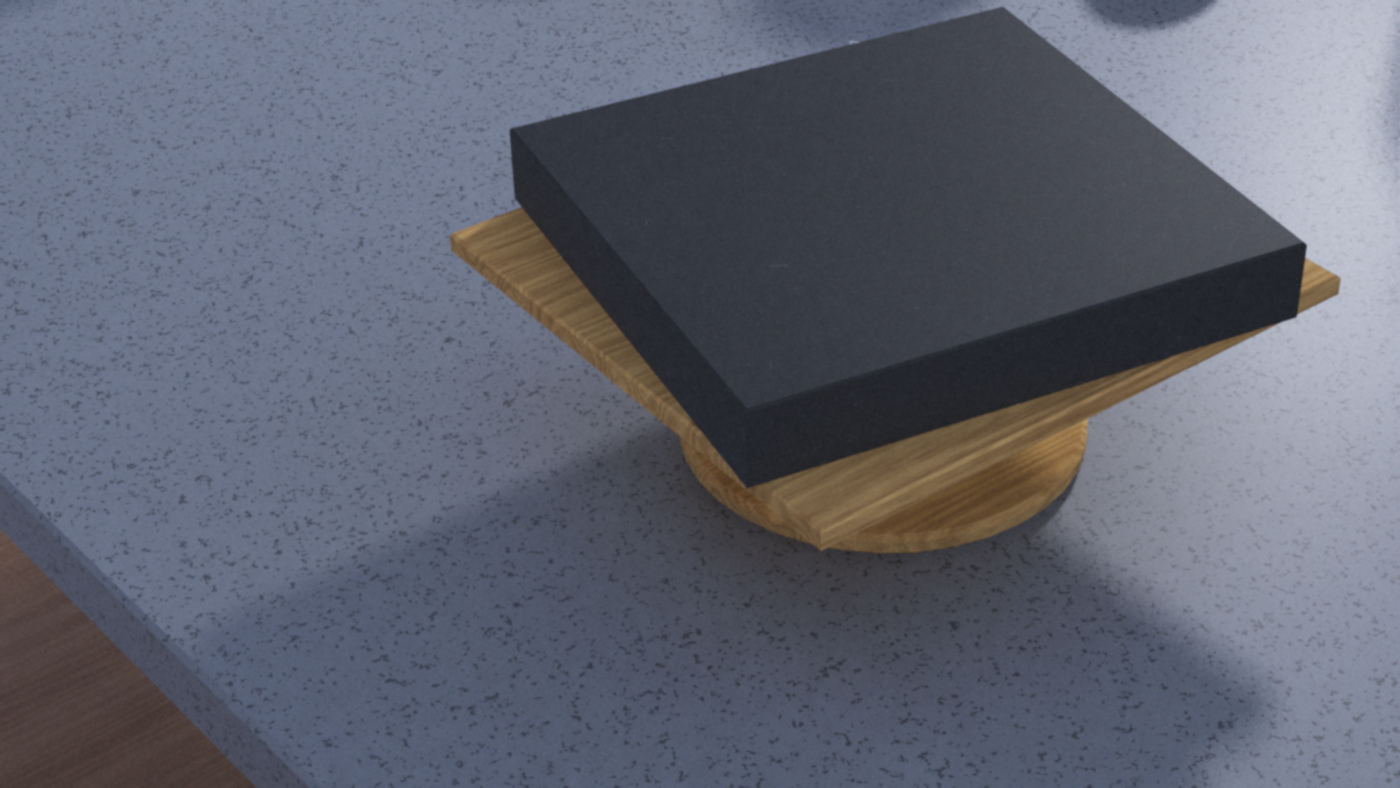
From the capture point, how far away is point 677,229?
2.466 feet

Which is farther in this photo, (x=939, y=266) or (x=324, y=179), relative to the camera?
(x=324, y=179)

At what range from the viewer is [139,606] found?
2.506 ft

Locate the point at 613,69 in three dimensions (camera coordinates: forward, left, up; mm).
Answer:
(1041, 37, 137)

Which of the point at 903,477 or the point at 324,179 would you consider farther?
the point at 324,179

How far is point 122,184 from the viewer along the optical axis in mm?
973

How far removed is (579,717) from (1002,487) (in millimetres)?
163

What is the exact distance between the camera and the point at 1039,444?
2.649 ft

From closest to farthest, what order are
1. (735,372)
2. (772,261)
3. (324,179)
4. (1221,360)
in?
(735,372) < (772,261) < (1221,360) < (324,179)

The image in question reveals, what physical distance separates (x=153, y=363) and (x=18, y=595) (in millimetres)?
917

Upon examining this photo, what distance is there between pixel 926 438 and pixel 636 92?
0.356 m

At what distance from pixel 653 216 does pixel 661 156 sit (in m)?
0.037

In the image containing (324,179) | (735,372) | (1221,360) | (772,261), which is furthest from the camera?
(324,179)

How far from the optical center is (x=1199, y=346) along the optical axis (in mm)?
741

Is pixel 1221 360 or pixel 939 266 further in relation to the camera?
pixel 1221 360

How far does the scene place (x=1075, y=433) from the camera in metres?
0.812

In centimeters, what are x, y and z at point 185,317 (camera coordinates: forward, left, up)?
(89.5, 18.7, 2.8)

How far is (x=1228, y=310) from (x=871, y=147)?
0.419ft

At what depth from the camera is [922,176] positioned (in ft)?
2.539

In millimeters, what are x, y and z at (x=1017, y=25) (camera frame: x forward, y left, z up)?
(855, -111, 128)

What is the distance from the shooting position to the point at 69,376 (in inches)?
34.10

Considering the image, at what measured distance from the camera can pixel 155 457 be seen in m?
0.826

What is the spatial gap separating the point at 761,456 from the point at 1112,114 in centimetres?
19.8
